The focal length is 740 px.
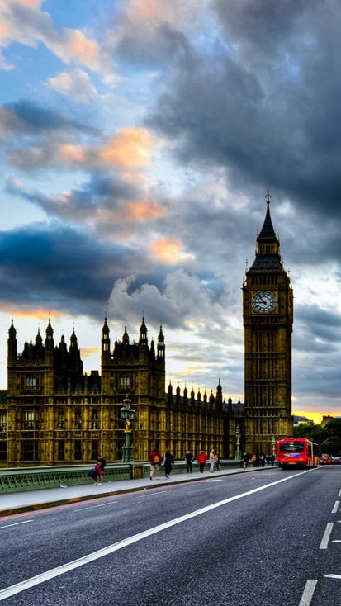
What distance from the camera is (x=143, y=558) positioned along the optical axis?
12.4 metres

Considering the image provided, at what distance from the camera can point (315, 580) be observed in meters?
10.6

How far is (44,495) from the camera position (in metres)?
28.1

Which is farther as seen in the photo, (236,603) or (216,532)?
(216,532)

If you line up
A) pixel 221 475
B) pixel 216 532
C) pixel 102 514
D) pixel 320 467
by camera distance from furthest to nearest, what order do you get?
1. pixel 320 467
2. pixel 221 475
3. pixel 102 514
4. pixel 216 532

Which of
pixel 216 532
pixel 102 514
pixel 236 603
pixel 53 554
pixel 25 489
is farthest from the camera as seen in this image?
pixel 25 489

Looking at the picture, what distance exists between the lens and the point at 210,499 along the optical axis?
25.6 meters

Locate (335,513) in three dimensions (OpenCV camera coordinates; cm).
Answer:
(451, 579, 2040)

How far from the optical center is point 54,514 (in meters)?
21.4

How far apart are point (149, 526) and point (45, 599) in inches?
320

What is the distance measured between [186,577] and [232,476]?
40.1m

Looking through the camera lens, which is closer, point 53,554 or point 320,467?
point 53,554

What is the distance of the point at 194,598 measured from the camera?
9.50 m

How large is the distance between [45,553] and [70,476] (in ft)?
73.3

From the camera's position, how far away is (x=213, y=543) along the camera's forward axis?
1421 centimetres

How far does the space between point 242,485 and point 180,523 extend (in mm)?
19527

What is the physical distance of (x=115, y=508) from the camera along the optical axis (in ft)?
74.8

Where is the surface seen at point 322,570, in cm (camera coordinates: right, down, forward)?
(232, 412, 1145)

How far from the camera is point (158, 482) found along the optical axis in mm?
38169

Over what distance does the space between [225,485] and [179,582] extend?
85.4 ft

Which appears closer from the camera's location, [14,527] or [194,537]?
[194,537]

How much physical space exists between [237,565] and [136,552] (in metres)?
2.08

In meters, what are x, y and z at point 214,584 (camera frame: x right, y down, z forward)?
(0.60, 3.91, 10.32)
